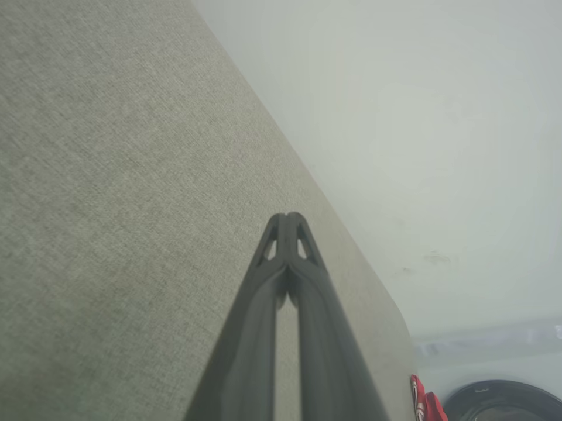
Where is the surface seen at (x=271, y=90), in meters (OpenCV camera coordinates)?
(-0.019, -0.255, 0.601)

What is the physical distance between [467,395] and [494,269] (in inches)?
18.85

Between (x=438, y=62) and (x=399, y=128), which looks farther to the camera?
(x=399, y=128)

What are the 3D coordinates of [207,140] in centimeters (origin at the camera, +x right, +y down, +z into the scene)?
(-6.5, -6.2, 25.5)

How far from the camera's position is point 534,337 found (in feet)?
3.058

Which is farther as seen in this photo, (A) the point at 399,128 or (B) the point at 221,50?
(A) the point at 399,128

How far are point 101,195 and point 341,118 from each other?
545 millimetres

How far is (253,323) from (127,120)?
0.180 m

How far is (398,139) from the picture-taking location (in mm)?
626

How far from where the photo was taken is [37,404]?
119mm

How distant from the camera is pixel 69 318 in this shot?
0.136 metres

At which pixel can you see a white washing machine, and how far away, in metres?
[538, 380], 0.861 metres

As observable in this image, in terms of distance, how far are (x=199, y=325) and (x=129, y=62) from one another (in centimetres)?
19.5

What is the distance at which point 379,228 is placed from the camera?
31.59 inches

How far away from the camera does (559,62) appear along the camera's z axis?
1.570 ft

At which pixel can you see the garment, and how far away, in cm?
[425, 404], 48.7 cm

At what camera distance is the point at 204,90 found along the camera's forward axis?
0.281 meters

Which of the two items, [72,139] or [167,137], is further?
[167,137]

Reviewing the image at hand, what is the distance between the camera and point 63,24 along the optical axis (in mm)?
176
